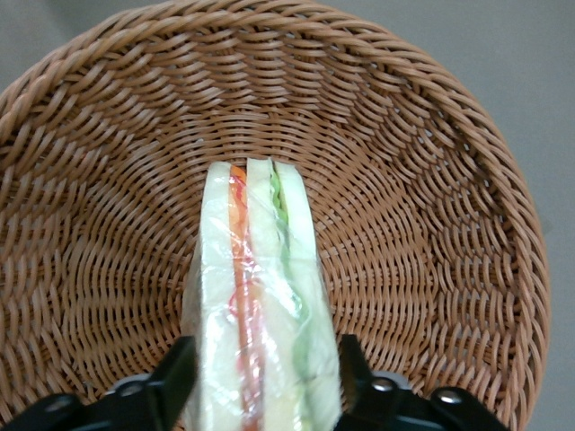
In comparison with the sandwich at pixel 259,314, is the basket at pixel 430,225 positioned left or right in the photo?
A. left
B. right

B.

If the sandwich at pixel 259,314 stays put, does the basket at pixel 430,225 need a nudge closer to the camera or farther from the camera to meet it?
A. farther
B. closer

B.

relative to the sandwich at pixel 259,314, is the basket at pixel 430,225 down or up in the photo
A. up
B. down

A.

